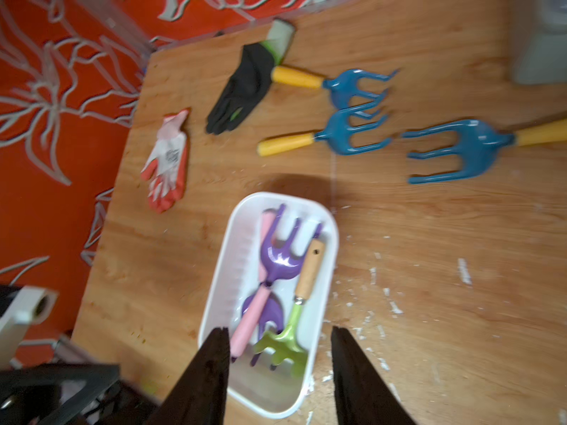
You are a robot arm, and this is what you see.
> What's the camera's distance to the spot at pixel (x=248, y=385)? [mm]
319 mm
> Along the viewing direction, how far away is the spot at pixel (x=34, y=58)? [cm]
50.1 cm
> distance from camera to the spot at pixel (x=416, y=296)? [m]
0.299 m
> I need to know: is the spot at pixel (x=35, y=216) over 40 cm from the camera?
yes
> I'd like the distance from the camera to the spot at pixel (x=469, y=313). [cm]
27.5 cm
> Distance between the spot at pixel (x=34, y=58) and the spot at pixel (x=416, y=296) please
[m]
0.825 m
